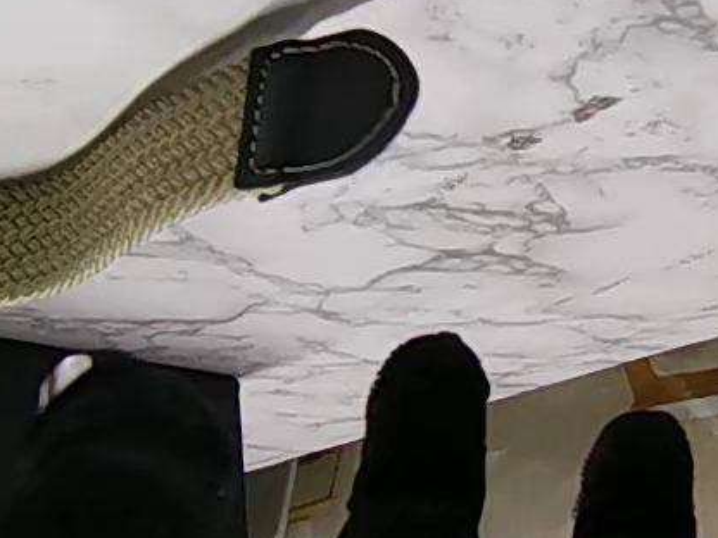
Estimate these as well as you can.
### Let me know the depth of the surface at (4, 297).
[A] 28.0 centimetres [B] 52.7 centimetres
[A]

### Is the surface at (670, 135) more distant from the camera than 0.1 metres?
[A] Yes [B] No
[A]

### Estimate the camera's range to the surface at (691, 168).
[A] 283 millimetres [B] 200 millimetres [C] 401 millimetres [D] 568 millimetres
[A]

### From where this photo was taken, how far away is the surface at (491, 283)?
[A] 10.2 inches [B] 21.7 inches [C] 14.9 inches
[C]

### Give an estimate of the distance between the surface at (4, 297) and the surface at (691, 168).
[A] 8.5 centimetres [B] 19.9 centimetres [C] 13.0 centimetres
[B]

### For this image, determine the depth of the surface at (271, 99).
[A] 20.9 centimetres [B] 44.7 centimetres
[A]

